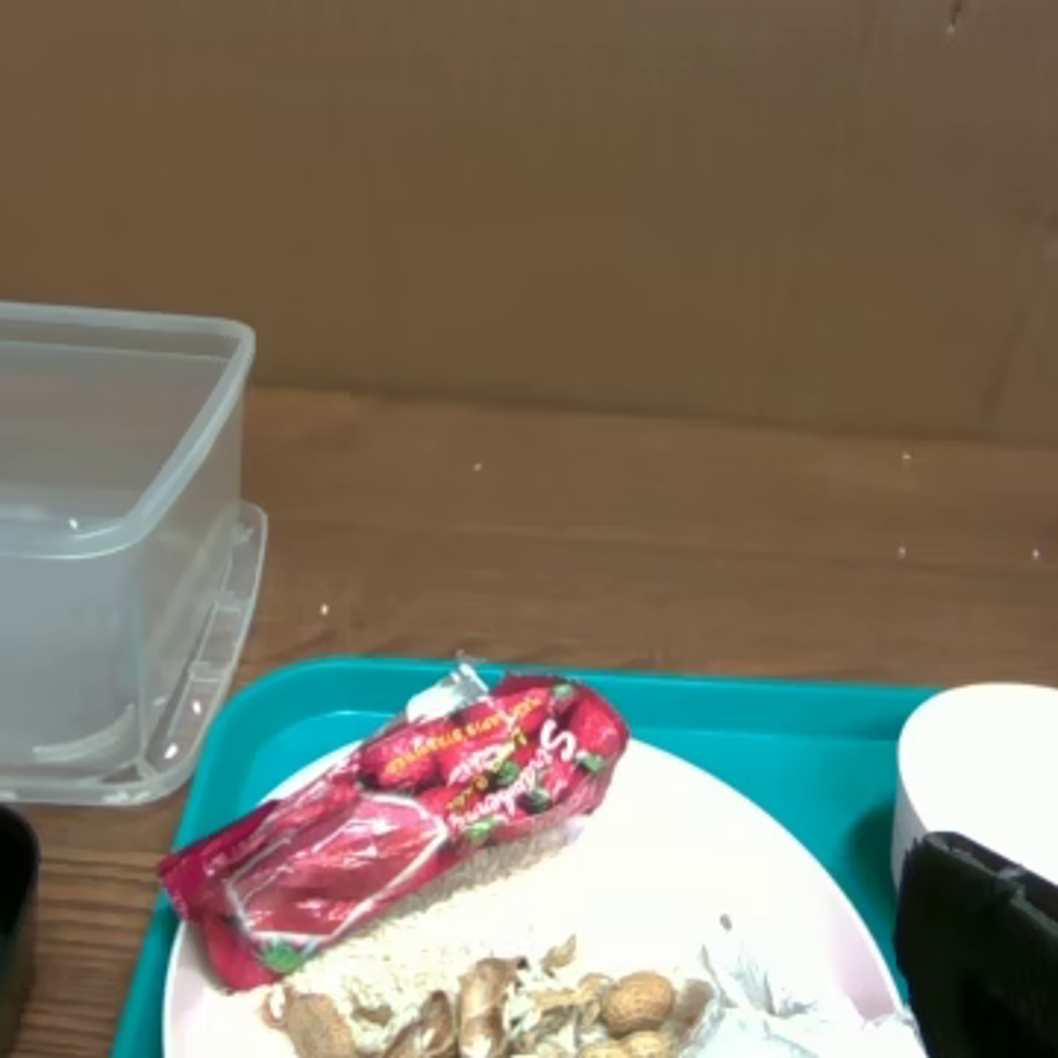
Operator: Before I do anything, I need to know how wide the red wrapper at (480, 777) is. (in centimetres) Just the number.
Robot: 4.4
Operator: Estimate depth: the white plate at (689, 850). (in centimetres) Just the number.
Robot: 29.5
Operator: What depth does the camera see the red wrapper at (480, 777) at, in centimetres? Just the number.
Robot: 28.1
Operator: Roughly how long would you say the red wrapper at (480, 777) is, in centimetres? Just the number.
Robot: 13.4
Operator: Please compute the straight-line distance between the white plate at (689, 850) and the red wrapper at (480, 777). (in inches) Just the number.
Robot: 2.8
